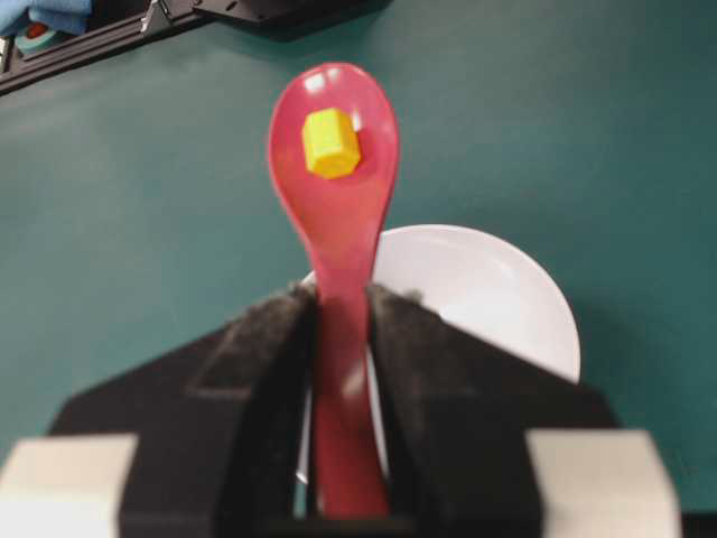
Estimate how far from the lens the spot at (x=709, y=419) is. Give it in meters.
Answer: 0.357 m
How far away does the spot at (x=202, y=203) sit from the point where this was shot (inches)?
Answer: 20.8 in
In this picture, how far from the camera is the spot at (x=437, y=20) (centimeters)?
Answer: 57.2 cm
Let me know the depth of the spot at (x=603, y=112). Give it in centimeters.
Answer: 48.3 cm
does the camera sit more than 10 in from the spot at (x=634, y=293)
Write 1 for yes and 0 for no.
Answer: 1
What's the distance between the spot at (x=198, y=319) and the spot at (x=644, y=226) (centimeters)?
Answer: 28.1 cm
